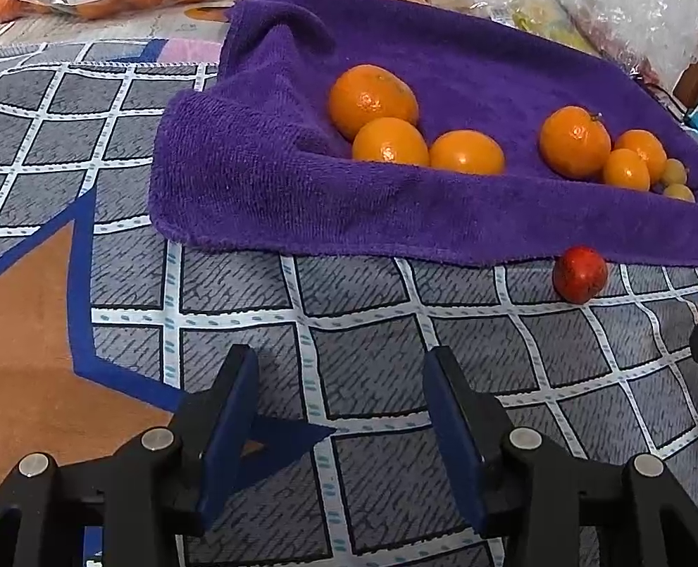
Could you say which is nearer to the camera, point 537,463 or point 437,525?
point 537,463

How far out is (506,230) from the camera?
0.160 metres

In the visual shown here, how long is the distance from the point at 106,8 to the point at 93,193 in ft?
0.712

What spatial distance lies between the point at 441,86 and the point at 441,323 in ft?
0.593

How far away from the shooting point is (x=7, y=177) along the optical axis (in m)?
0.145

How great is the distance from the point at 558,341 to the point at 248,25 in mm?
205

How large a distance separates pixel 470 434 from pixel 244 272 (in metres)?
0.088

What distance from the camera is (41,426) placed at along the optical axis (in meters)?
0.095

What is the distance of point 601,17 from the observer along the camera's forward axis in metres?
0.327

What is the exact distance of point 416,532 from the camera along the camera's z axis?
4.01 inches

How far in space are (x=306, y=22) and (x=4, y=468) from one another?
253 mm

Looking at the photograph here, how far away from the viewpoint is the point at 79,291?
0.122 meters

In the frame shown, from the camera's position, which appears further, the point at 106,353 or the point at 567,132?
the point at 567,132

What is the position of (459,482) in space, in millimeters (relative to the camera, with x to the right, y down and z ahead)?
(23, 43, 84)

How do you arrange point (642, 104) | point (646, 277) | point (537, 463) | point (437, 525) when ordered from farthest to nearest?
point (642, 104)
point (646, 277)
point (437, 525)
point (537, 463)

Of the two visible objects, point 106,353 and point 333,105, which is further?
point 333,105

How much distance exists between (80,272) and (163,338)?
40 millimetres

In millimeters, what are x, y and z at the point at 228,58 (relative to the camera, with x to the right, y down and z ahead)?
(-59, -109, 186)

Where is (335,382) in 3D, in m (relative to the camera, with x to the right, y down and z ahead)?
(-0.004, 0.029, 0.126)

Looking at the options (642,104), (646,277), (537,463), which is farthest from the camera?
(642,104)

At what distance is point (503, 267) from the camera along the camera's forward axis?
173 mm

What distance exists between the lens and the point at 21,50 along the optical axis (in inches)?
7.78

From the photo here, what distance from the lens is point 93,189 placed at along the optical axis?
0.152m
